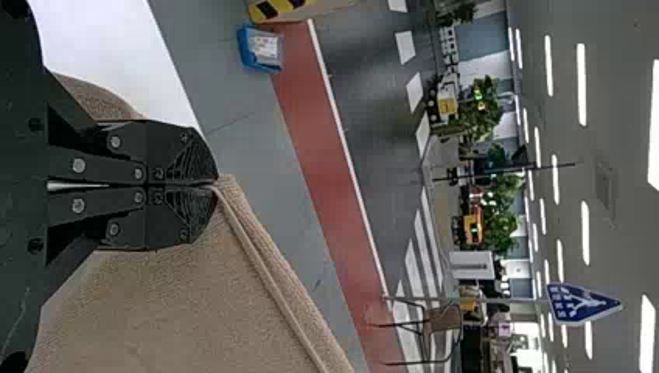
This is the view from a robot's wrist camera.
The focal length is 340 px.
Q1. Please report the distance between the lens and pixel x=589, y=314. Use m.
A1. 2.65 meters.

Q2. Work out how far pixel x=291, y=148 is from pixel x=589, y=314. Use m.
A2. 2.68 meters.

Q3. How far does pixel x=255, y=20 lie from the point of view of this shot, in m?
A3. 2.03 meters.

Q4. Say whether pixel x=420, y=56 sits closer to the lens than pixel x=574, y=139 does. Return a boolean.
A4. False

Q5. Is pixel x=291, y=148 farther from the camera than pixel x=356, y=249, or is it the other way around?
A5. Pixel x=356, y=249.

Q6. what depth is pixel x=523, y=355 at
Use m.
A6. 8.39 meters.

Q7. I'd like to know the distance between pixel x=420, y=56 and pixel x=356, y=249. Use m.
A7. 6.80 meters.

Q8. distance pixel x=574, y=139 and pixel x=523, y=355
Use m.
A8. 5.71 meters.

